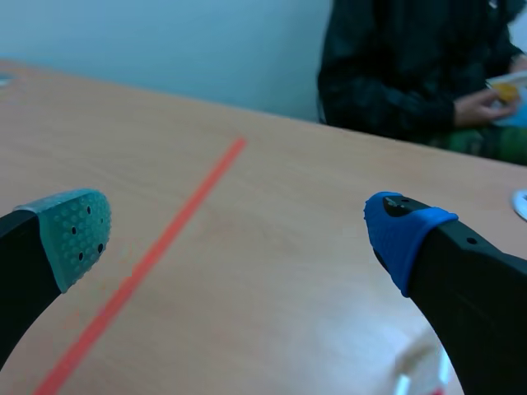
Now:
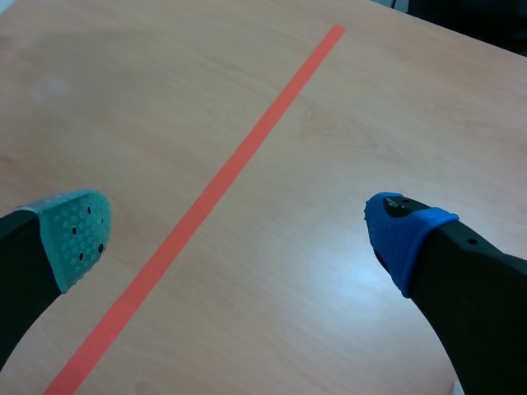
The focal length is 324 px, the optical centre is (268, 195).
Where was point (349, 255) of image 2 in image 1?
[237, 345]
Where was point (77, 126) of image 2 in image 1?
hidden
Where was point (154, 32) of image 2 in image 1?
[83, 165]
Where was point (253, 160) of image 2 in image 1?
[155, 265]
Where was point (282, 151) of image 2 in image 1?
[183, 254]
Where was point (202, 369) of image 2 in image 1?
out of view
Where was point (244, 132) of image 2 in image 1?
[150, 241]
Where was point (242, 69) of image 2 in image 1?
[155, 186]
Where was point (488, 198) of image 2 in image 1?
[371, 271]
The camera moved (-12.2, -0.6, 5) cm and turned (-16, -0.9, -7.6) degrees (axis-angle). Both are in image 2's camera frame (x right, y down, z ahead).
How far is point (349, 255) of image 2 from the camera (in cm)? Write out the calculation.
Same point in image 1: (237, 345)
Lens distortion: small
Without the rotation = (237, 345) rotated by (16, 0.9, 7.6) degrees = (232, 241)
Disparity in x = 232 - 349 = -117 px
Pixels from centre = 232 - 268 = -36 px
Depth = (focal length · move right - pixels from centre · move ahead) / disparity = (324 · (-12.2) - (-36) · 5) / (-117) = (-3952.8 - (-180)) / (-117) = -3772.8 / (-117) = 32.2 cm
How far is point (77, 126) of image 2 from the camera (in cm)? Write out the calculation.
Same point in image 1: hidden, so can't triangulate
Depth by eye ≈ 37.2 cm
